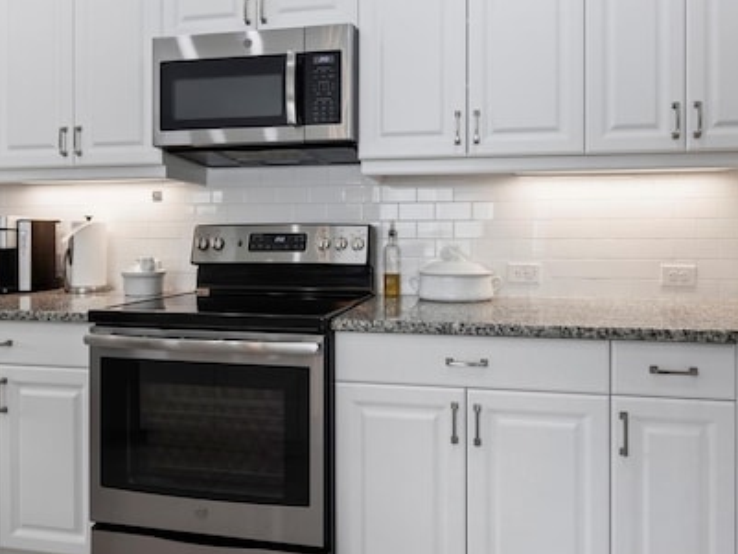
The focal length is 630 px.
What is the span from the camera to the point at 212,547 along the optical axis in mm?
1921

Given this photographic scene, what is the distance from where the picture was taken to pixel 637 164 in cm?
200

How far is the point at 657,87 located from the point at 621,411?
103 centimetres

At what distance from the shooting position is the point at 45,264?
2760mm

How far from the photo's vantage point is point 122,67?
2409mm

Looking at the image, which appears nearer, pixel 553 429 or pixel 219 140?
pixel 553 429

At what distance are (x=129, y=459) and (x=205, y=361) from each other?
41 cm

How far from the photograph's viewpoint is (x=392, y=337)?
71.8 inches

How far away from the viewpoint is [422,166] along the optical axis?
7.09ft

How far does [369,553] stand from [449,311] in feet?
2.47

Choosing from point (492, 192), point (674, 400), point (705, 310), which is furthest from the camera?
point (492, 192)

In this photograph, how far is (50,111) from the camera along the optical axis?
98.7 inches

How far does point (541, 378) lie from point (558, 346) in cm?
10

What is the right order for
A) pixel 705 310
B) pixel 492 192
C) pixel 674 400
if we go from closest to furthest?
pixel 674 400
pixel 705 310
pixel 492 192

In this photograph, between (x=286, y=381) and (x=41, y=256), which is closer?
(x=286, y=381)

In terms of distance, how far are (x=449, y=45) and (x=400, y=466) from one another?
1.37m

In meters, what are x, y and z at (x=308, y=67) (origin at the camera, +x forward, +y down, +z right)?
(2.15, -0.72, -0.21)

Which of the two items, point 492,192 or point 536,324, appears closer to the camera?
point 536,324

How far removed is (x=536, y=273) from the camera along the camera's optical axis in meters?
2.36

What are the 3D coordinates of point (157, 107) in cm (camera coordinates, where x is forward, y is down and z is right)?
(230, -61, -76)

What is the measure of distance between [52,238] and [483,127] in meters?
1.92

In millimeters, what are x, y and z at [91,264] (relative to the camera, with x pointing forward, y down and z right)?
(2662, -56, -1138)

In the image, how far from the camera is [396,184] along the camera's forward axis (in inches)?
97.7
